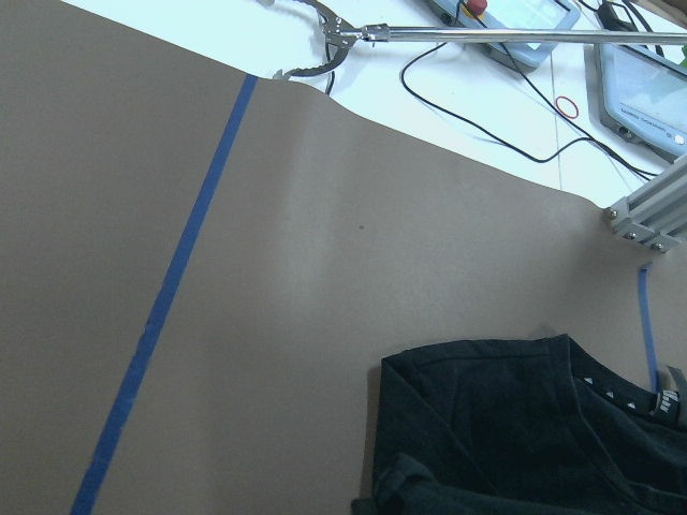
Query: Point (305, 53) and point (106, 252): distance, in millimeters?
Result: 406 mm
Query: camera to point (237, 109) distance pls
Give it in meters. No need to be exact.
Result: 0.41 m
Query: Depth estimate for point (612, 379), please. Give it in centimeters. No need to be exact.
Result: 40 cm
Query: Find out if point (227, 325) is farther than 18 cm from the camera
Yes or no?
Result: Yes
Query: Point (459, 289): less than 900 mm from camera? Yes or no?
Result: Yes
